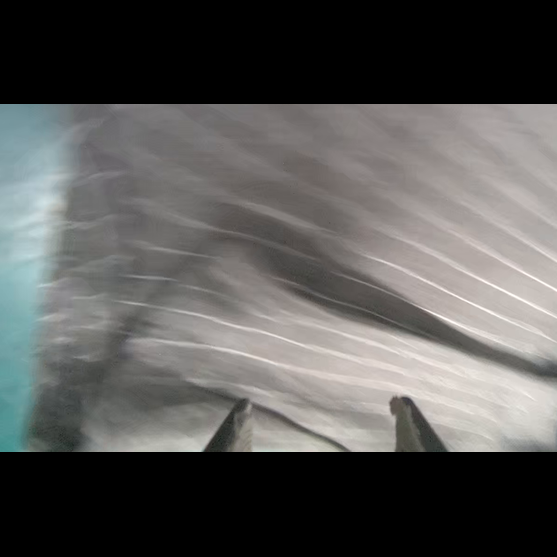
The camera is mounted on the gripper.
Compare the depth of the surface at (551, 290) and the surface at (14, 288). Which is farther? the surface at (551, 290)
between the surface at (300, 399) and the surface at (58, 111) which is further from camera the surface at (300, 399)
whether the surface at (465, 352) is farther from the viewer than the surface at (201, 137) yes
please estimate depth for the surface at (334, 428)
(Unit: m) 0.164 metres
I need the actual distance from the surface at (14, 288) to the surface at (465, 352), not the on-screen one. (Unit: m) 0.183 metres
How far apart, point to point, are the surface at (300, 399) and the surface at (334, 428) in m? 0.030 metres
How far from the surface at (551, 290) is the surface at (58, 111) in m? 0.208 metres
